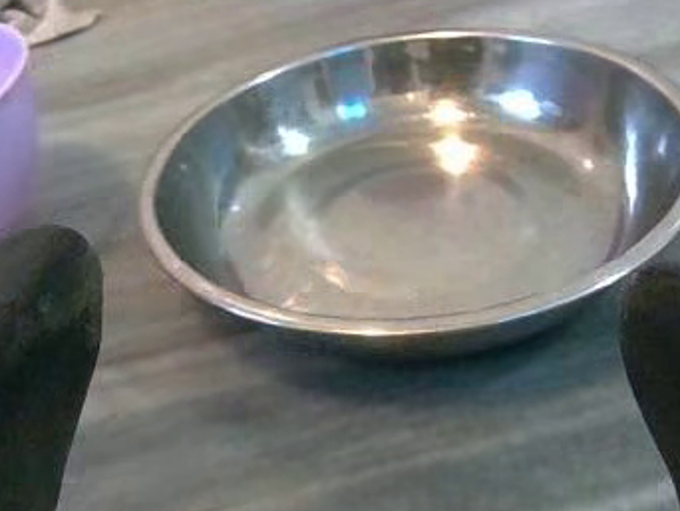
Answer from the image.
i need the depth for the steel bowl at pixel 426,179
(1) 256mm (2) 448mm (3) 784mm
(1) 256mm
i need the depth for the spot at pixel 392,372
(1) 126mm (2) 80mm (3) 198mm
(3) 198mm
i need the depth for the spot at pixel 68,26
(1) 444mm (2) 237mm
(1) 444mm
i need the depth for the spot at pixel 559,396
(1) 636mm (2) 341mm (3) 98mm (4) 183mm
(4) 183mm
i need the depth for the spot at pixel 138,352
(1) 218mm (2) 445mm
(1) 218mm
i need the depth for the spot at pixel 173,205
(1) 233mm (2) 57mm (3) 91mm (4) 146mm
(1) 233mm
